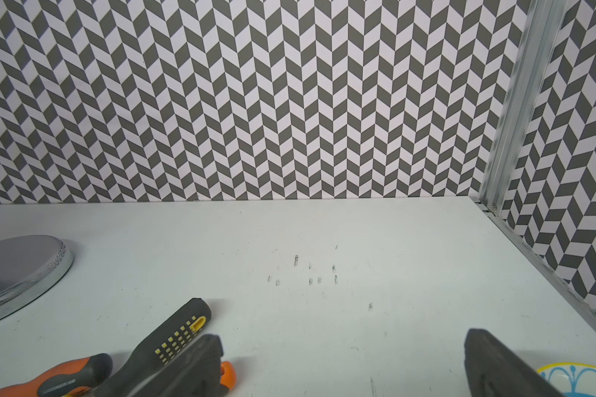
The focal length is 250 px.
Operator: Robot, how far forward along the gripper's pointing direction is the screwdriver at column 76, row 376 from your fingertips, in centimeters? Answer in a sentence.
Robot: Along the gripper's pointing direction, the screwdriver at column 76, row 376 lies ahead of the fingertips by 5.5 centimeters.
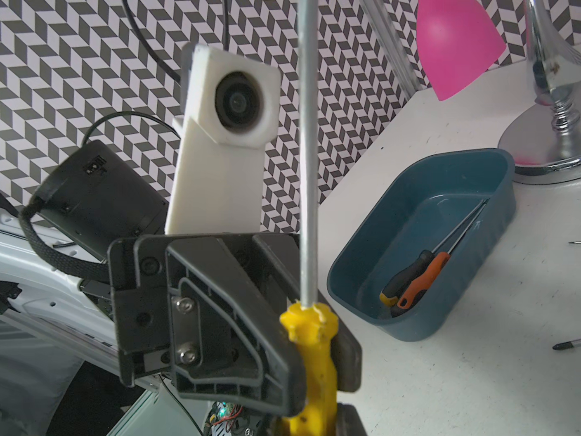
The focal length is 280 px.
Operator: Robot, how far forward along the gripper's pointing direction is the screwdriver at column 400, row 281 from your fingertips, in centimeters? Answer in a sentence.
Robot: Along the gripper's pointing direction, the screwdriver at column 400, row 281 lies ahead of the fingertips by 23.4 centimeters.
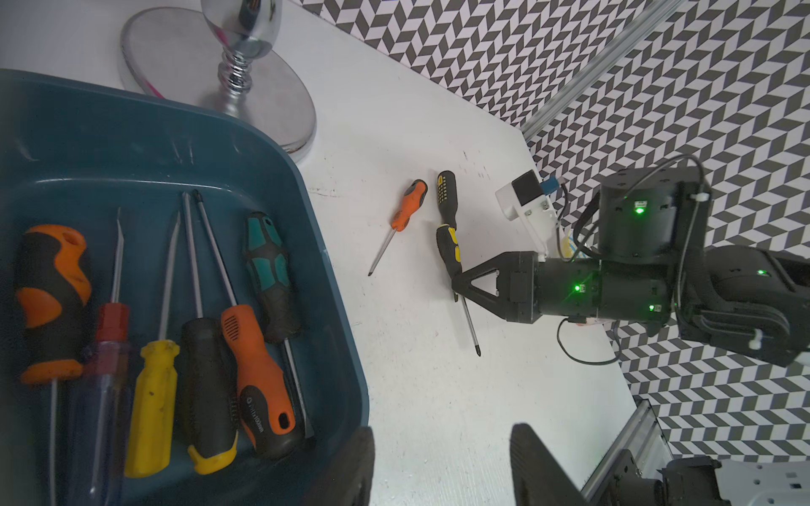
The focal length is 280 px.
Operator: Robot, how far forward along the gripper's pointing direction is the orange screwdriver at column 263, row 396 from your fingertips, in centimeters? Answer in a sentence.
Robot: Along the gripper's pointing direction, the orange screwdriver at column 263, row 396 lies ahead of the fingertips by 6.6 centimeters.
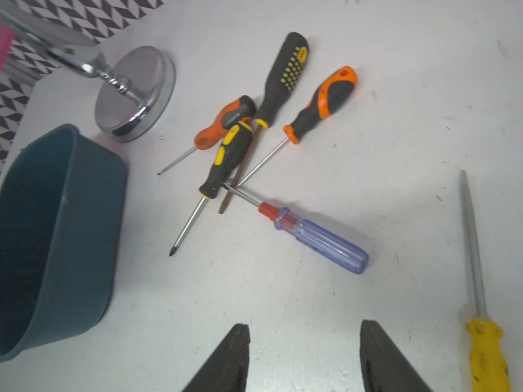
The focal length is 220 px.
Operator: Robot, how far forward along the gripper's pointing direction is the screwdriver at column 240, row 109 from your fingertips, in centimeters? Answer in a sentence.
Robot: Along the gripper's pointing direction, the screwdriver at column 240, row 109 lies ahead of the fingertips by 17.9 centimeters.
